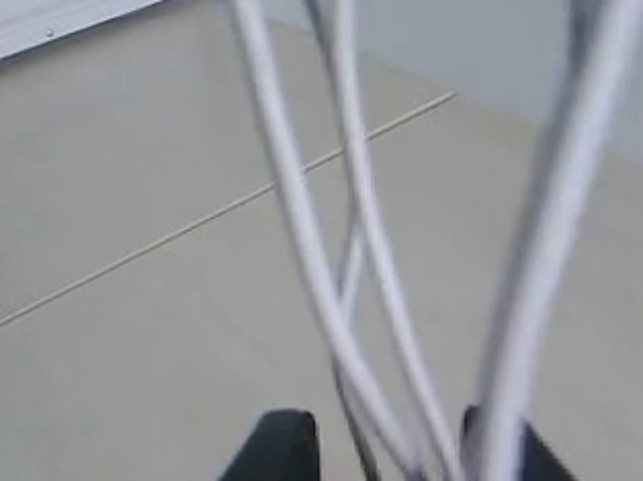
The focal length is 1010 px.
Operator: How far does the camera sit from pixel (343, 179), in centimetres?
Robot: 74.8
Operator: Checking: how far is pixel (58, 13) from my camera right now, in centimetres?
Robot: 101.3
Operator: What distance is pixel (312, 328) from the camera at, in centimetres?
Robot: 62.3
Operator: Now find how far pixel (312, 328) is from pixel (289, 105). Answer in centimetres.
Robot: 29.3
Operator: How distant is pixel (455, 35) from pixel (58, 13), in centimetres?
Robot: 42.5
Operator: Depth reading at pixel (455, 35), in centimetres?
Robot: 81.4
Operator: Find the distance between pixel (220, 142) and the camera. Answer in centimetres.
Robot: 83.1
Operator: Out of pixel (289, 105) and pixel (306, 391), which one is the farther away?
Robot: pixel (289, 105)
